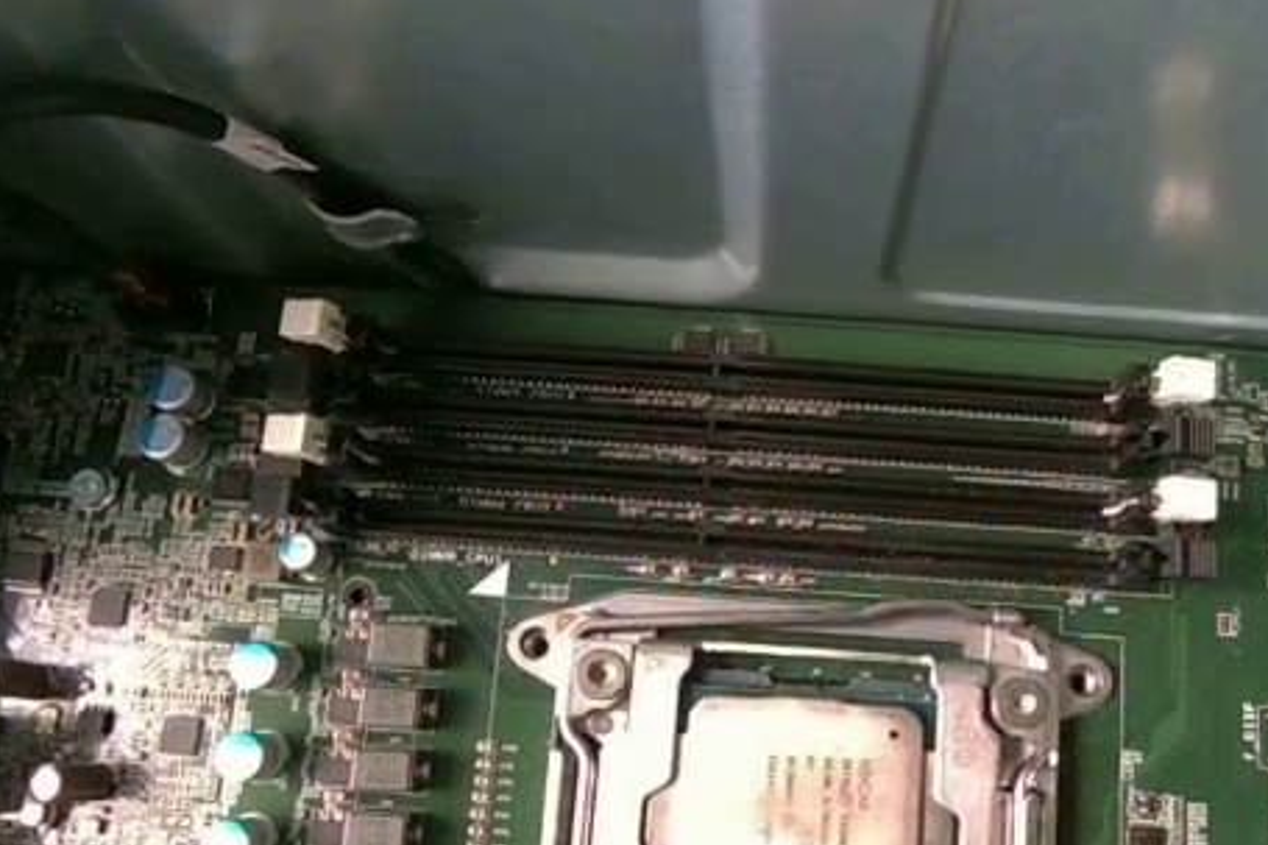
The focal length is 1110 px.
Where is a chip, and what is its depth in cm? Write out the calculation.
Position in the image: (787, 829)
Edges: (653, 828), (917, 841)
Span in the image = √((917 − 653)² + (841 − 828)²) = 264 px
Physical span ≈ 4.2 cm
Distance = focal length × physical span / span in the image = 1110 × 4.2 / 264 = 17.7 cm
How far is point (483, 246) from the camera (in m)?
0.197
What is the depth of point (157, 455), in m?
0.186
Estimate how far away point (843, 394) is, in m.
0.196
